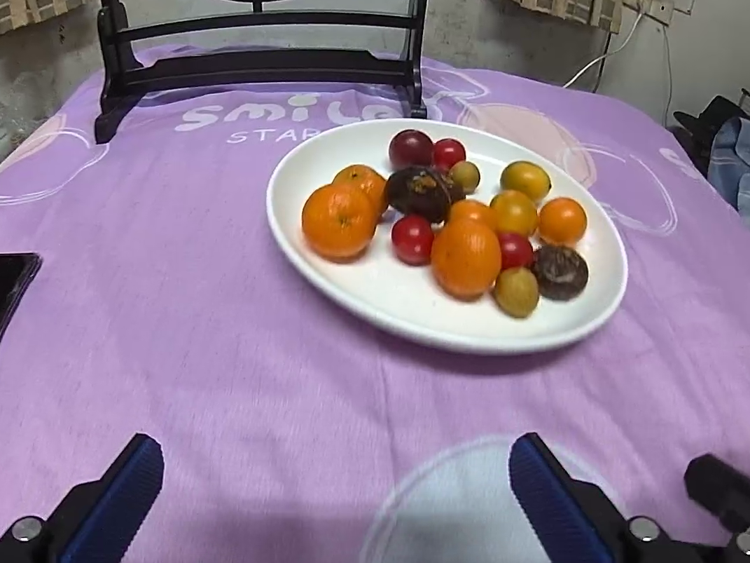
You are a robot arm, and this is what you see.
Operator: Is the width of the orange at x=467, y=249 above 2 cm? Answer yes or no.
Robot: Yes.
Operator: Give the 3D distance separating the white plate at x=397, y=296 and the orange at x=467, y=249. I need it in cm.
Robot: Somewhere around 5.0 cm.
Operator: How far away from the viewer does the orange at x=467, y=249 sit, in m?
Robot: The camera is 0.230 m from the orange at x=467, y=249.
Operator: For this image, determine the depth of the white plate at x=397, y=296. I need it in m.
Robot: 0.253 m or so.
